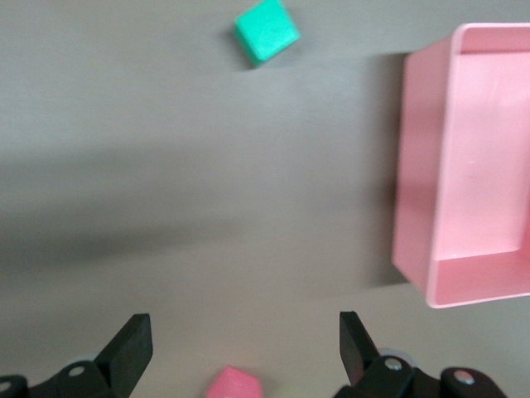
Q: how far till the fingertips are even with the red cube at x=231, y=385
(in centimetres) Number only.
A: 27.5
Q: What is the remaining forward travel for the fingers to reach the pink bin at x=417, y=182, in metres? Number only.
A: 0.240
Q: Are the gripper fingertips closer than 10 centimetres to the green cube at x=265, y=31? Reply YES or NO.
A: NO
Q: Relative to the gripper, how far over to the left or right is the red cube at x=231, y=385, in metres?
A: left by 0.039
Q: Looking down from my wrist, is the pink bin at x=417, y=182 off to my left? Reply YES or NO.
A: NO
